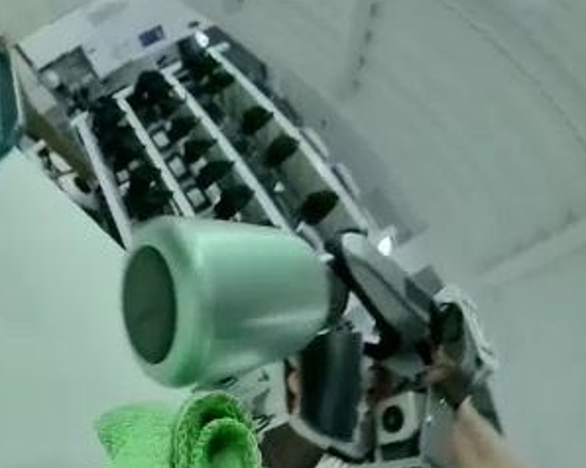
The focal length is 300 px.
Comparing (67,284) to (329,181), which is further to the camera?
(329,181)

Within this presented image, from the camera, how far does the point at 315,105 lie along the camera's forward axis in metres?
3.14

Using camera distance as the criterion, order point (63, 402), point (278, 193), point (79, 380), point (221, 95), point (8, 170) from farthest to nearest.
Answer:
point (221, 95) > point (278, 193) > point (8, 170) > point (79, 380) > point (63, 402)

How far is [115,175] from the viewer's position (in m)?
1.89

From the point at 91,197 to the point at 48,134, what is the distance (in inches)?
47.23

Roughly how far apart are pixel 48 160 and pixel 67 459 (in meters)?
2.64

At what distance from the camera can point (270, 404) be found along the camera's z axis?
3.09 m

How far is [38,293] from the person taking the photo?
0.18m

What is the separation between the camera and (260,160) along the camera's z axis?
212.7cm

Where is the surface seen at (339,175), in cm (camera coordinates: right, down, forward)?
(31.8, -39.6, 220.4)

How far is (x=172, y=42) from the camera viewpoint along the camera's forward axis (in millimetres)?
5153

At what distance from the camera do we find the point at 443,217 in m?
2.61

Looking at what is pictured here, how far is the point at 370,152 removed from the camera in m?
2.81

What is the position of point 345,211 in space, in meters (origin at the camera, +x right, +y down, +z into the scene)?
(0.305, -0.134, 1.889)

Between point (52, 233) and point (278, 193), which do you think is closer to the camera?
point (52, 233)

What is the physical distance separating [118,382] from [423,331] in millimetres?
281

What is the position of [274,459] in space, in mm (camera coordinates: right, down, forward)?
(-41, 3258, 3686)

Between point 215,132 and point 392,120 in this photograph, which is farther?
point 392,120

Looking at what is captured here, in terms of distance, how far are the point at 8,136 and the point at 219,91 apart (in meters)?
2.40

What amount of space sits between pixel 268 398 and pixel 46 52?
5.71 metres

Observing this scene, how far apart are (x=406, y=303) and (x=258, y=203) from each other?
168.1 centimetres

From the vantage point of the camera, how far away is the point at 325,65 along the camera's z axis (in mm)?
3108

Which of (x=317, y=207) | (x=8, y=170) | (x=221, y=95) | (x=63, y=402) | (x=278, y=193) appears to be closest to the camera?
(x=63, y=402)
